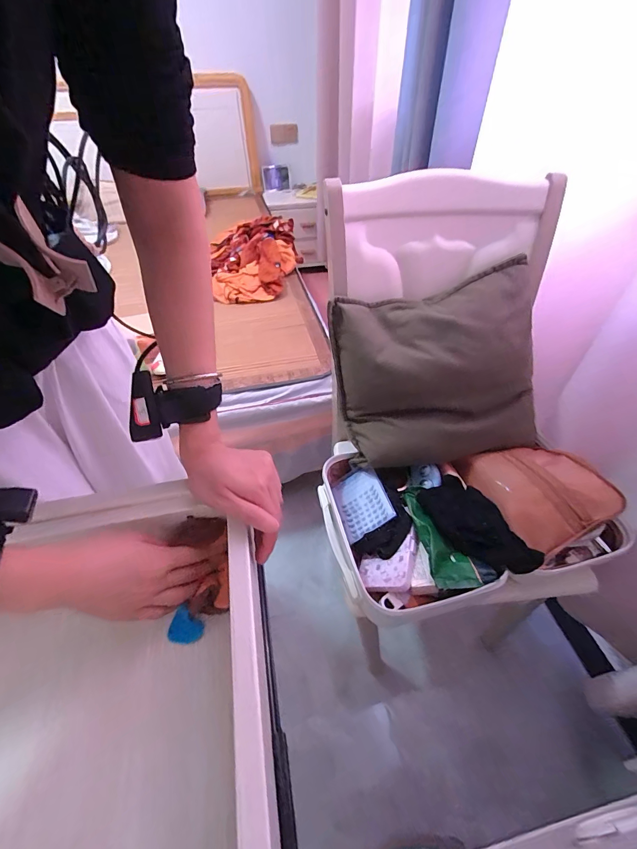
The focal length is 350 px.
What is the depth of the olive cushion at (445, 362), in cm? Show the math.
Edge pixels: (336, 387), (532, 349)
True span ~ 36.4 cm
Span in the image = sqrt((532 - 336)**2 + (387 - 349)**2) = 200 px
Distance = focal length * true span / span in the image = 350 * 36.4 / 200 = 63.7 cm
